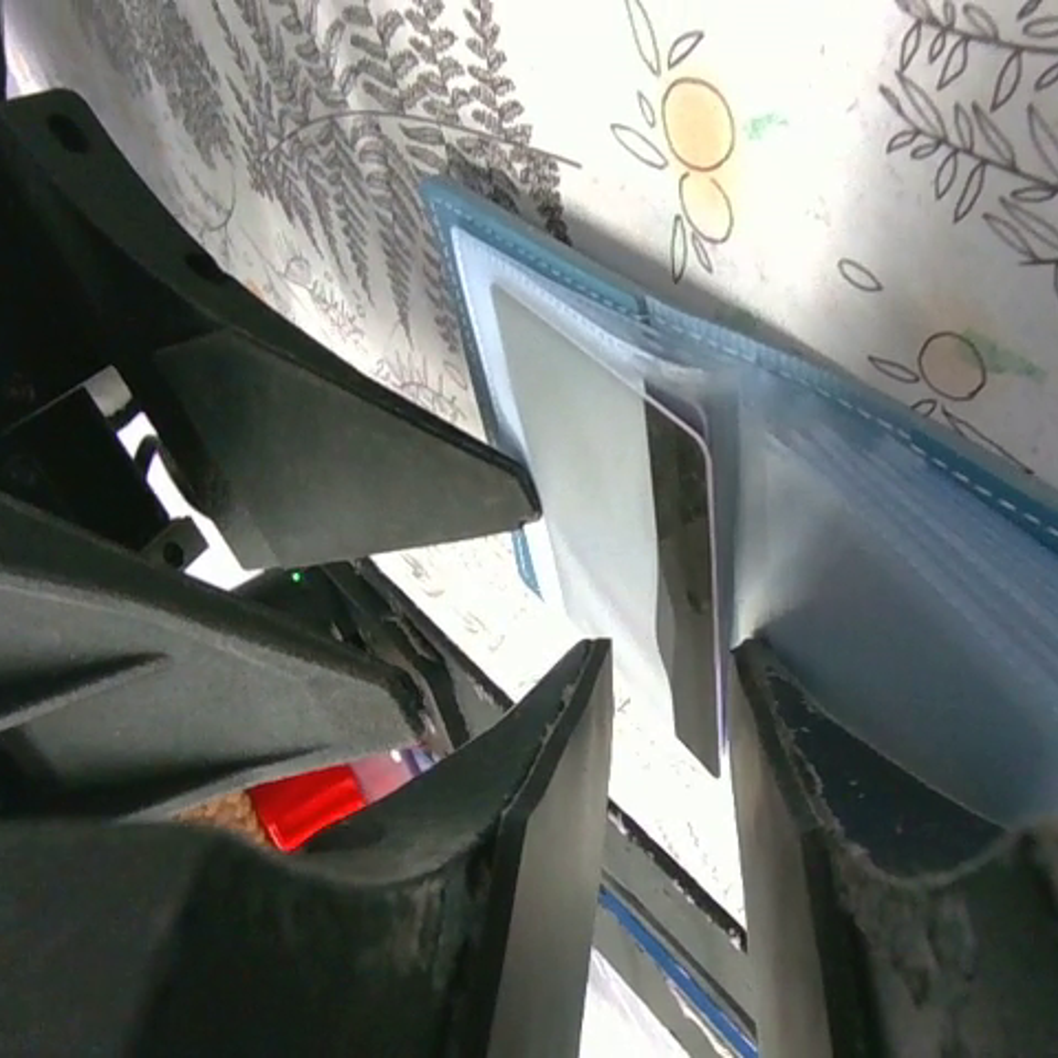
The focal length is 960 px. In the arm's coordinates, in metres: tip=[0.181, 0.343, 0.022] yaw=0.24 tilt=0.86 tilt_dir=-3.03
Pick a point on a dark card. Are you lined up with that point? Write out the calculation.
Dark card: pixel (684, 552)
Spot straight below the gripper: (701, 635)
Gap right in the picture ~ -0.004 m
Gap up in the picture ~ 0.016 m
Picture right, in the arm's axes = (cos(yaw), sin(yaw)) = (cos(0.24), sin(0.24)) = (0.971, 0.238)
Picture up, in the arm's axes = (-sin(yaw), cos(yaw)) = (-0.238, 0.971)
Move = gap right * picture right + gap up * picture up = -0.004 * (0.971, 0.238) + 0.016 * (-0.238, 0.971) = (-0.008, 0.015) m
Goal = tip + move = (0.181, 0.343) + (-0.008, 0.015) = (0.173, 0.358) m
Length of the move = sqrt((-0.008)**2 + 0.015**2) = 0.017 m
Lined up (within 0.02 m)? 0.017 < 0.02, so yes
